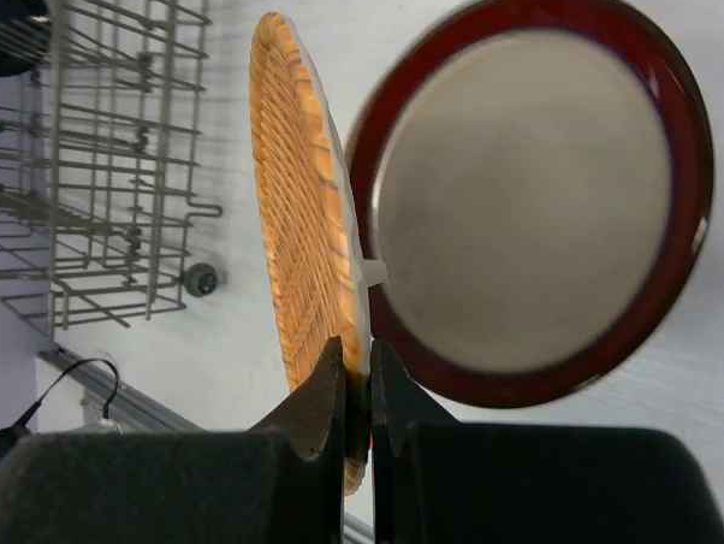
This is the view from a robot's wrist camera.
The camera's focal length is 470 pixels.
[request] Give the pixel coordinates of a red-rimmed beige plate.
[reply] (x=532, y=178)
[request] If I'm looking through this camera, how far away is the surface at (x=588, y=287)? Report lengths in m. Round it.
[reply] 0.22
